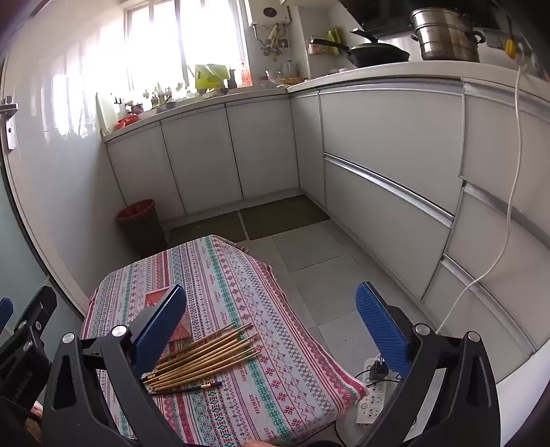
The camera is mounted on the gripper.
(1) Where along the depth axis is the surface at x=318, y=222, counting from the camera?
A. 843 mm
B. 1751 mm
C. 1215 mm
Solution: C
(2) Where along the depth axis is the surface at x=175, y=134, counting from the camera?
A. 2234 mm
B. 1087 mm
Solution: B
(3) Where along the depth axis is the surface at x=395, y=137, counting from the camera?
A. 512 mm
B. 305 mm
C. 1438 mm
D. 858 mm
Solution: A
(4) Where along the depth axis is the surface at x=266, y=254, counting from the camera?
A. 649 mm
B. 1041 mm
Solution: B
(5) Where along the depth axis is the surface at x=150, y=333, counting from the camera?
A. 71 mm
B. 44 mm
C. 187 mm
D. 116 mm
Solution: A
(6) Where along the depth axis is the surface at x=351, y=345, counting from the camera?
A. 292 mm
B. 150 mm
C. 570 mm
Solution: C
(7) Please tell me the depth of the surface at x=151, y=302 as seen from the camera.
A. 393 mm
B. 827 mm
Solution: A
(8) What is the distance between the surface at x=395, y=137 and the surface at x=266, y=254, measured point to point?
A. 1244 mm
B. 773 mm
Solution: B
